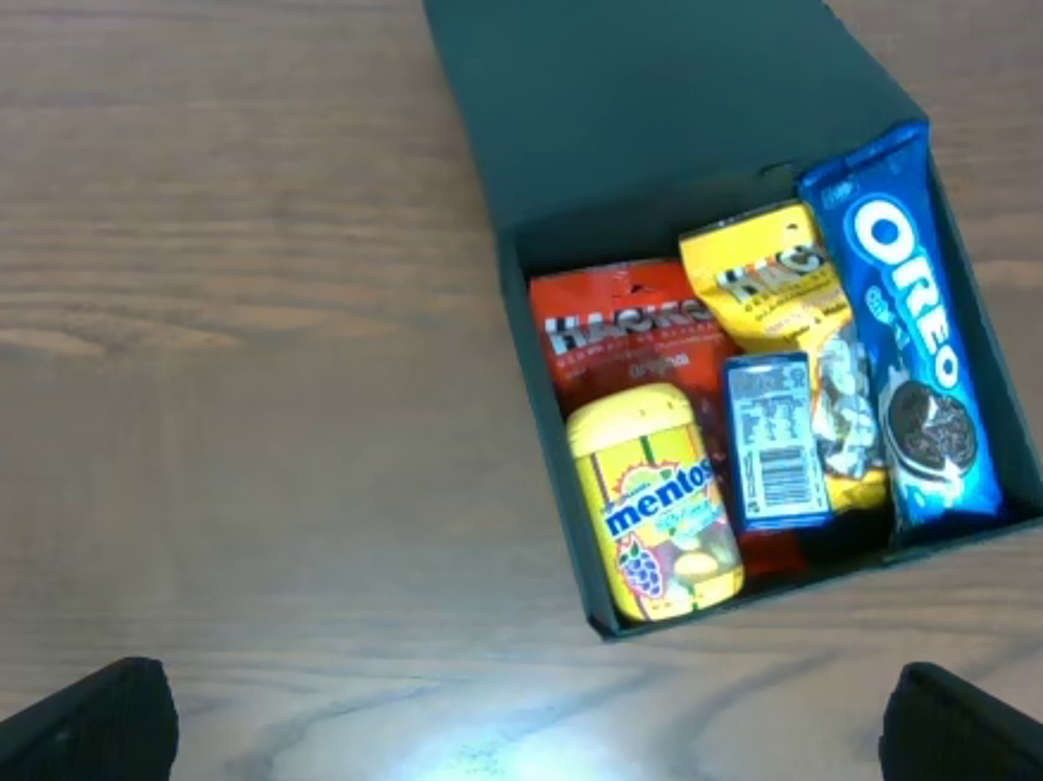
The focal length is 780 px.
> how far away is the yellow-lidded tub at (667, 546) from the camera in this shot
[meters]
Estimated at 0.305 meters.
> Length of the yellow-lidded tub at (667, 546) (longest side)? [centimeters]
It's about 9.1 centimeters long.
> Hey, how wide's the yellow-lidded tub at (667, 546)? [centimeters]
Just about 5.2 centimeters.
